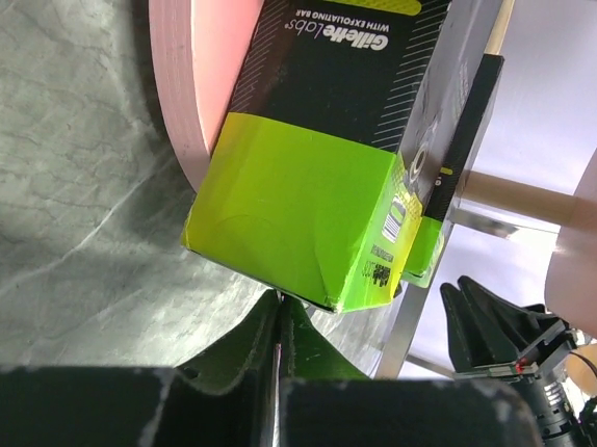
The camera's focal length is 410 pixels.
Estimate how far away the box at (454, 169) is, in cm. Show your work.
True size ≈ 19.1 cm
Opposite edges: (414, 284), (496, 55)
Size in the image = √((496 - 414)² + (284 - 55)²) = 243 px
Distance = focal length × true size / size in the image = 410 × 19.1 / 243 = 32.2 cm
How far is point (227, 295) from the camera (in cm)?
22.4
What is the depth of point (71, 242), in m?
0.125
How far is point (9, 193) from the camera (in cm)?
10.5
